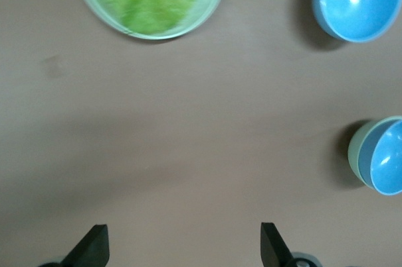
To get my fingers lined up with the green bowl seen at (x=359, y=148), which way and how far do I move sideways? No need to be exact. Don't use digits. twenty-seven centimetres to the right
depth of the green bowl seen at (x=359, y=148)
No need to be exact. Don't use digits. forty-three centimetres
